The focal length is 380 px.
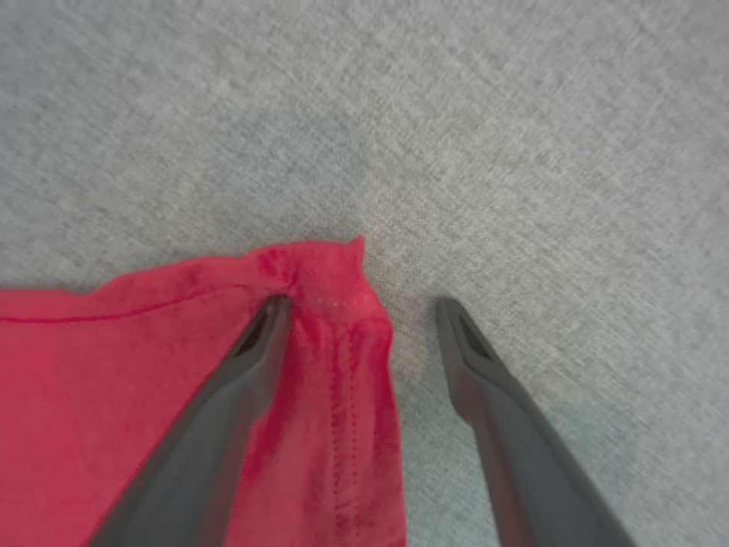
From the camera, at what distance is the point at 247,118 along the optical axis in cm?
8.3

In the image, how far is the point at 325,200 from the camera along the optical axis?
0.290 feet

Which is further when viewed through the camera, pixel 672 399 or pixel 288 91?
pixel 672 399

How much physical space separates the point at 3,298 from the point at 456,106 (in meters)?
0.119

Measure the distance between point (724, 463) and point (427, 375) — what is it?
10.5 cm

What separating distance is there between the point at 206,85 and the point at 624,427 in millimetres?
144

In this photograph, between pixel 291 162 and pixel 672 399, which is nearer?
pixel 291 162

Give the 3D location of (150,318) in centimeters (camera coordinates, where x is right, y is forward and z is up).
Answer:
(-5.3, 9.0, -1.1)

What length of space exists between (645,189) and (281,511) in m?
0.131

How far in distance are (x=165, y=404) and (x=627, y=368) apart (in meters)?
0.126

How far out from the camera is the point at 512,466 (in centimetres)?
6.4

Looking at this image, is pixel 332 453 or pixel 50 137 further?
pixel 332 453

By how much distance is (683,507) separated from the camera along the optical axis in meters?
0.120

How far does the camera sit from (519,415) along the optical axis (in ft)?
0.226

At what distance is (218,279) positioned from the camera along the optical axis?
0.089 meters

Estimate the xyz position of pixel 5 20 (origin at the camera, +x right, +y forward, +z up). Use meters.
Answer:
(-0.079, 0.073, 0.056)

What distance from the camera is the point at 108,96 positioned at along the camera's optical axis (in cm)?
7.9

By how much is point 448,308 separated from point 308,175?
4.6 cm

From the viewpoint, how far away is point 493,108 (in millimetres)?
89

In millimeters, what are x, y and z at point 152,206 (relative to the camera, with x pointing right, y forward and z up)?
(-50, 84, 16)

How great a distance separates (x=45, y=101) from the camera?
0.078 m
